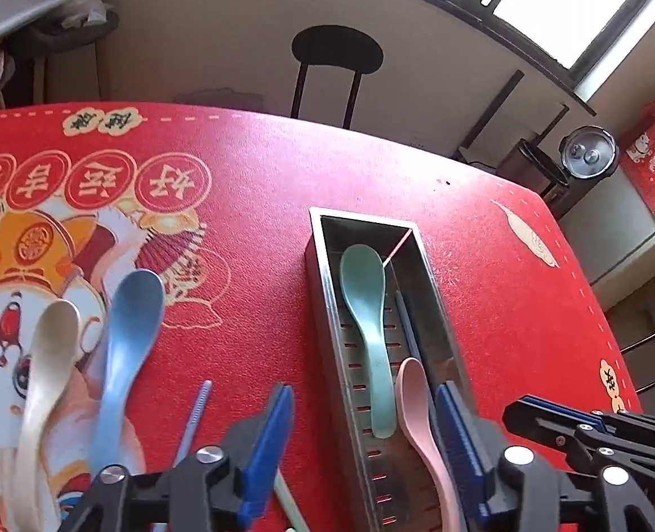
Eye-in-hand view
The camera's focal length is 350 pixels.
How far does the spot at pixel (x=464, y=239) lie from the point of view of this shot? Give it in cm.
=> I'd say 37.9 centimetres.
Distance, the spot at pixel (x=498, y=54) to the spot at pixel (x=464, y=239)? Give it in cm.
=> Somewhere around 104.9 centimetres.
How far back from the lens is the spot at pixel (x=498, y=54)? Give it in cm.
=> 97.2 centimetres or so.
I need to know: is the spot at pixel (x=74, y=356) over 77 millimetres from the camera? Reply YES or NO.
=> YES
